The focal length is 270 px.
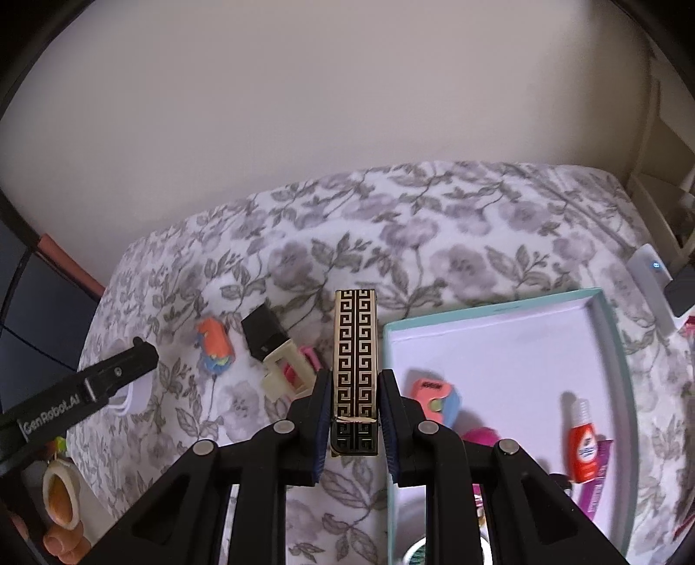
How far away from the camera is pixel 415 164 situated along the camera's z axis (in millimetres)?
370

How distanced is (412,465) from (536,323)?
0.220m

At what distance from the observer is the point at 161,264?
471 mm

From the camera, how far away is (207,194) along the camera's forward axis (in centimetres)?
48.6

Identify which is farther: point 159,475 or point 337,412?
point 159,475

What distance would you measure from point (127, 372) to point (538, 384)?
30.6 centimetres

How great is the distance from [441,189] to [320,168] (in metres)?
0.209

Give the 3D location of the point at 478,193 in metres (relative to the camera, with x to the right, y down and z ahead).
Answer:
(0.170, -0.153, 0.311)

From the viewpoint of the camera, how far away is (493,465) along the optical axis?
0.061 m

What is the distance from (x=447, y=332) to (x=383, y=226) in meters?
0.157

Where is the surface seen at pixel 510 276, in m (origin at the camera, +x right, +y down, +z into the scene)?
(0.167, -0.031, 0.247)

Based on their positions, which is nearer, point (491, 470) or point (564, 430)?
point (491, 470)

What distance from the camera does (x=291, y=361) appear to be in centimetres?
22.5

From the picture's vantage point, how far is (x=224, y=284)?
0.362m

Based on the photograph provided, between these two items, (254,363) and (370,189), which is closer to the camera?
(254,363)

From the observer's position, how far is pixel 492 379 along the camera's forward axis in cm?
20.6

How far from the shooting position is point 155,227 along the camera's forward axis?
0.587 metres
